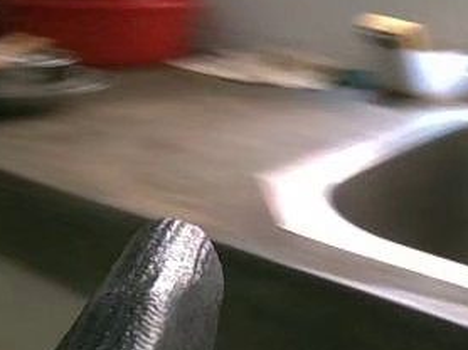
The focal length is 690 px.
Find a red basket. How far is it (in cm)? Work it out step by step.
Location: (115, 27)
Opposite edges: (8, 27), (193, 23)
Apparent span = √((193 - 8)² + (27 - 23)²) = 185 px
Actual span ≈ 24.6 cm
Depth = focal length · actual span / apparent span = 690 · 24.6 / 185 = 91.8 cm
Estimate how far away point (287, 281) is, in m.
0.352
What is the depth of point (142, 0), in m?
0.891
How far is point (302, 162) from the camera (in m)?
0.532
